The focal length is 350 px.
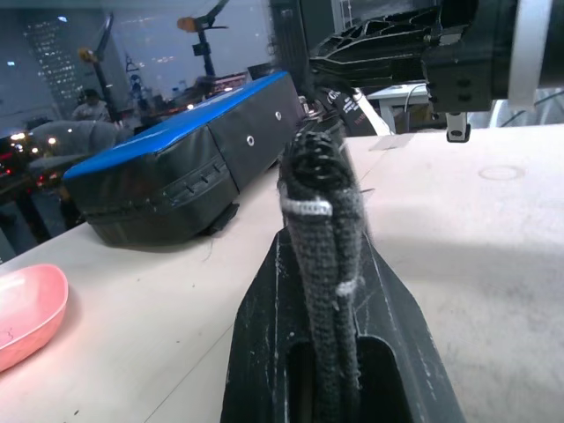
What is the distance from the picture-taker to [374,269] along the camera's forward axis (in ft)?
0.23

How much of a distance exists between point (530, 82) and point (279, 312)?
136 millimetres

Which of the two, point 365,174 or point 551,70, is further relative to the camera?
point 365,174

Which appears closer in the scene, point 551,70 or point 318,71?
point 551,70

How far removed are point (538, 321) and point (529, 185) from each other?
0.676ft

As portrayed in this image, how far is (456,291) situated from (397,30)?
0.18 meters

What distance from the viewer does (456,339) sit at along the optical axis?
8.20 inches

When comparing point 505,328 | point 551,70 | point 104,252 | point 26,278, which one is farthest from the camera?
point 104,252

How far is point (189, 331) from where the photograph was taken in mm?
267

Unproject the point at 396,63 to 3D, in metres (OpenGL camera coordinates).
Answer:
(0.049, 0.066, -0.150)

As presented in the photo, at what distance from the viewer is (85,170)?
40.3cm

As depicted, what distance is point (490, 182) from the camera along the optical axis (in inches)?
15.10

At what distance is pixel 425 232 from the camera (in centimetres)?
32.0

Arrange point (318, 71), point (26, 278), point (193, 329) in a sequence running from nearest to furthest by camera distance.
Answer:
point (318, 71)
point (193, 329)
point (26, 278)

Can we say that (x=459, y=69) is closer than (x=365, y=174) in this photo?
Yes

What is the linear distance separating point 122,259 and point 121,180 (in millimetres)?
91

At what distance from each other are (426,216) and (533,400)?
0.20 m

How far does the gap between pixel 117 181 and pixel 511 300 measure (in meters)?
0.38

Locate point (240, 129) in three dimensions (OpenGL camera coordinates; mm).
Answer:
(-52, 110, -442)

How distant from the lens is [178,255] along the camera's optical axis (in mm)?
383

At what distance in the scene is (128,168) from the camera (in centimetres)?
36.4

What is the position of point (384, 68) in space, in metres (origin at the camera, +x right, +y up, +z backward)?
(0.045, 0.065, -0.151)

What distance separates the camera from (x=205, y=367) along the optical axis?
0.23 metres
